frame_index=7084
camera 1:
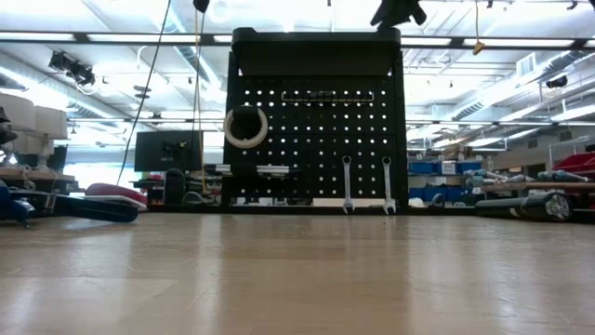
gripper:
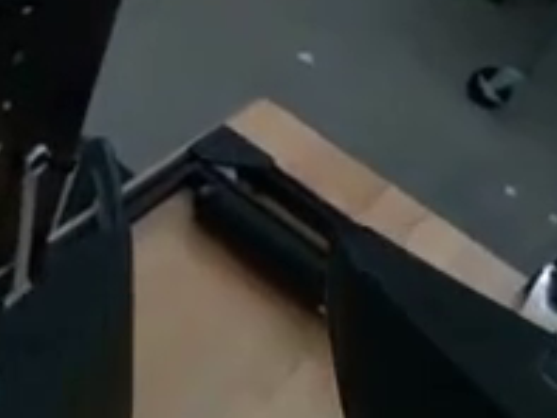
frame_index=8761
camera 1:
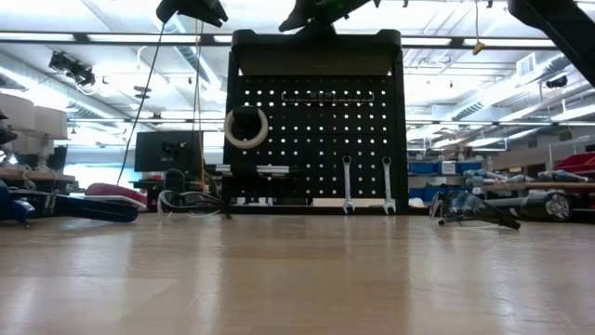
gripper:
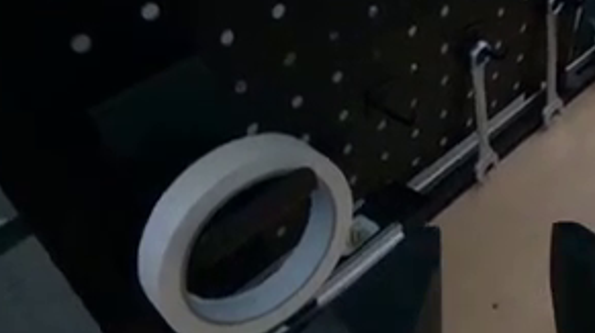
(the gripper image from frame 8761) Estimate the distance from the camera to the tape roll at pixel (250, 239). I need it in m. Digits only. 0.31
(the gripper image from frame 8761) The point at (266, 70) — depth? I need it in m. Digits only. 0.36
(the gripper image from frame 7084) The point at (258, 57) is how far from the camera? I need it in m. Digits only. 2.54
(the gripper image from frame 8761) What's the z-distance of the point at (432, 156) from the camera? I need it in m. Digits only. 0.53
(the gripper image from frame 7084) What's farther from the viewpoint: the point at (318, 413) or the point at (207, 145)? point at (207, 145)
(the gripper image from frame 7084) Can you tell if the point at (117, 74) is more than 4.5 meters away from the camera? No
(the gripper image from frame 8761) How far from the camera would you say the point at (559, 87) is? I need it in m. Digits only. 0.60
